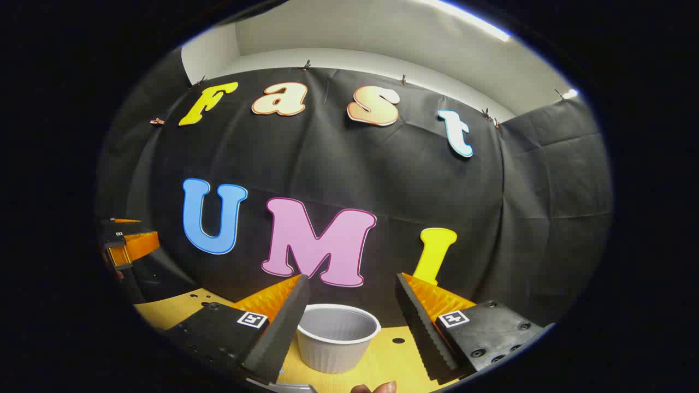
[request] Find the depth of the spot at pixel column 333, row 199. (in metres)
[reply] 0.585 m
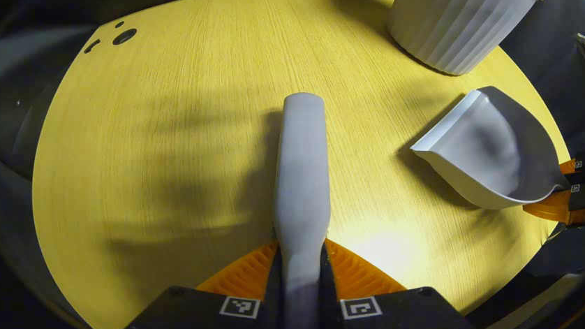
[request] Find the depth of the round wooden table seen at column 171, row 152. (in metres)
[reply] 0.188 m
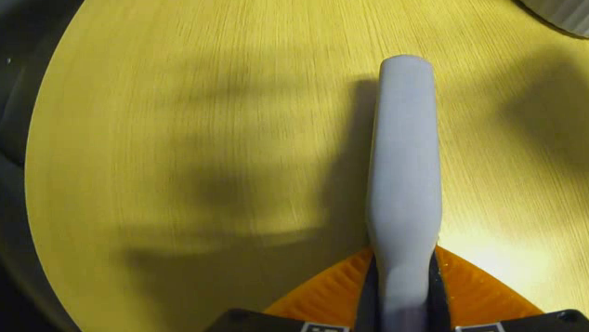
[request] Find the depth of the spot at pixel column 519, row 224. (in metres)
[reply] 0.151 m
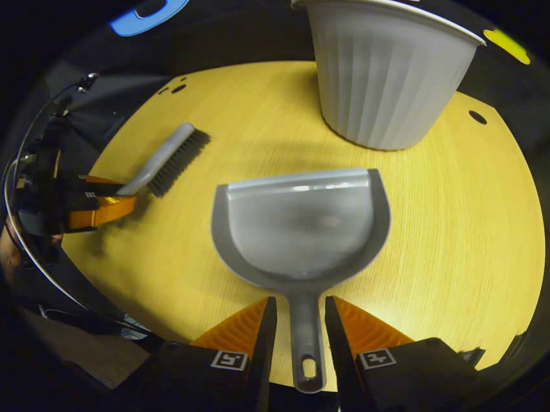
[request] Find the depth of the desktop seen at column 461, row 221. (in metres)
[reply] 0.192 m
